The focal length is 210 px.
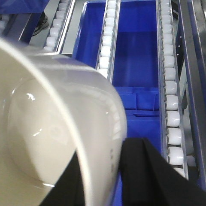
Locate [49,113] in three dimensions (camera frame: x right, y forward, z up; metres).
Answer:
(-0.041, 0.166, -0.008)

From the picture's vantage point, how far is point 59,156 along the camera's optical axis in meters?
0.169

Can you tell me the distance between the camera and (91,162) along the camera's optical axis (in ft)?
0.263

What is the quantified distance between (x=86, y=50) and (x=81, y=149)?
87.5cm

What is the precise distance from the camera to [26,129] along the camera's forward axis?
6.78 inches

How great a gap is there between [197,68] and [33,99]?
1.326 feet

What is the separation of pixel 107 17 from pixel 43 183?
0.510 metres

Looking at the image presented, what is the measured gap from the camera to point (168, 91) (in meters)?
0.434

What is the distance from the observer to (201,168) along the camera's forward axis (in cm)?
36.5

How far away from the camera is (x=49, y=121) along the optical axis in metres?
0.167

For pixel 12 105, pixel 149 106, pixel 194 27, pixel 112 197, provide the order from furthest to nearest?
1. pixel 149 106
2. pixel 194 27
3. pixel 12 105
4. pixel 112 197

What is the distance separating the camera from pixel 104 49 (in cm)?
52.3

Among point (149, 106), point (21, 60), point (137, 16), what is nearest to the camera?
point (21, 60)

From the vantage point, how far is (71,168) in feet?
0.286

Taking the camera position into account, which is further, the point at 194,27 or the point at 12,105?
the point at 194,27

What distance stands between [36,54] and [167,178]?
71 mm

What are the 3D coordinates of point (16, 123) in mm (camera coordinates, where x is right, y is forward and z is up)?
(-68, 173, -16)

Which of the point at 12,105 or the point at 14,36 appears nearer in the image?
the point at 12,105

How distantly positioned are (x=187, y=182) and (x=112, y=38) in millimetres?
508

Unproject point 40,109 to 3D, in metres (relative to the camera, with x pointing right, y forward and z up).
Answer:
(-0.048, 0.167, -0.005)

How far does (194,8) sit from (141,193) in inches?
22.67

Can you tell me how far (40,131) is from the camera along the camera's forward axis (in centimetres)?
17.0
